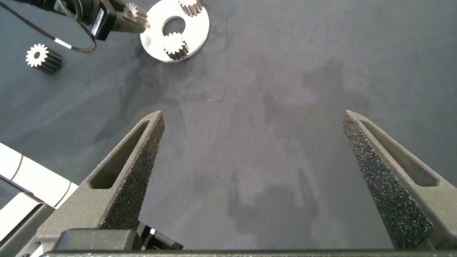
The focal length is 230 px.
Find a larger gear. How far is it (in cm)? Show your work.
Location: (39, 56)
Edges: (40, 69), (47, 47)
Apparent size = √((47 − 40)² + (69 − 47)²) = 23 px
Actual size ≈ 4.7 cm
Distance from the camera = focal length × actual size / apparent size = 230 × 4.7 / 23 = 47.0 cm
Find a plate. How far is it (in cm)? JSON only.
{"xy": [196, 28], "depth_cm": 42.3}
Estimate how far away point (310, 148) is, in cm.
35.8
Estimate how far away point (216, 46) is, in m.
0.420
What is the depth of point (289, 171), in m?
0.357
